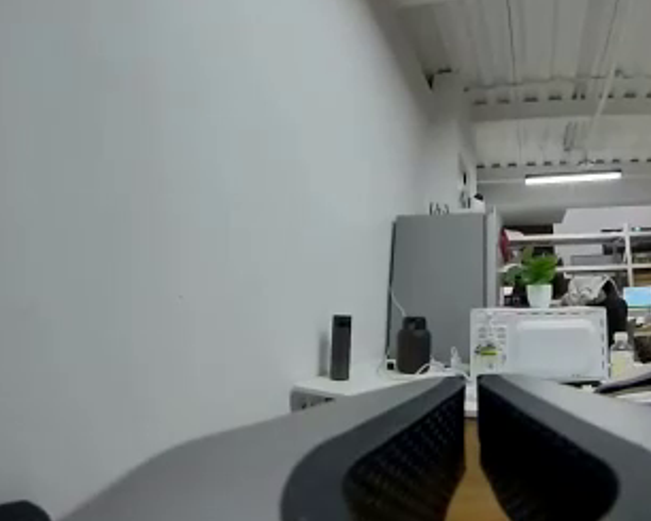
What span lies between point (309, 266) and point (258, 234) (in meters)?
0.250

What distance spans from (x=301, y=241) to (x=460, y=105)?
197.2 centimetres

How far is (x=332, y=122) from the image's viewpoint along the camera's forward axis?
121.2 cm

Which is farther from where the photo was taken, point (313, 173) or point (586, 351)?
point (313, 173)

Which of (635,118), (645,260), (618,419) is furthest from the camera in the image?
(645,260)

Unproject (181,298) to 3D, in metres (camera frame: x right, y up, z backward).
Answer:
(-0.324, -0.088, -0.767)

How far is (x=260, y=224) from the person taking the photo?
95.6cm

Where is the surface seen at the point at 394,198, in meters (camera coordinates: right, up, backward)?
(0.363, 0.336, -1.714)

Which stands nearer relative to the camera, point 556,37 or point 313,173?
point 313,173

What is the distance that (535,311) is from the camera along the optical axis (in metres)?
0.861

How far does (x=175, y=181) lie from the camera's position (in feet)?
2.419

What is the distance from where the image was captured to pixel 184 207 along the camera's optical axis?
761 millimetres

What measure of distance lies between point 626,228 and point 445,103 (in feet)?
9.194

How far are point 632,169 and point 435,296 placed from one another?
3482 millimetres

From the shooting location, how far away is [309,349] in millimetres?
1146

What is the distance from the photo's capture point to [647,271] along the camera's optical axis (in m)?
2.469

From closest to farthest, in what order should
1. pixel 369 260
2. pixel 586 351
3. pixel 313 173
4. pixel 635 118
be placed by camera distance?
pixel 586 351 < pixel 313 173 < pixel 369 260 < pixel 635 118

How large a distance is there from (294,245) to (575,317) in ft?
3.044

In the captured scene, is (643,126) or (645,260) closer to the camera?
(643,126)

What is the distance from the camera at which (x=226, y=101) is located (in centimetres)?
81.7

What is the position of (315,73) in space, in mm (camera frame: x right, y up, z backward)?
(-74, 669, -1096)

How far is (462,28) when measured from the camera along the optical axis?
1733 mm

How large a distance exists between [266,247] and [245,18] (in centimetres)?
65.5
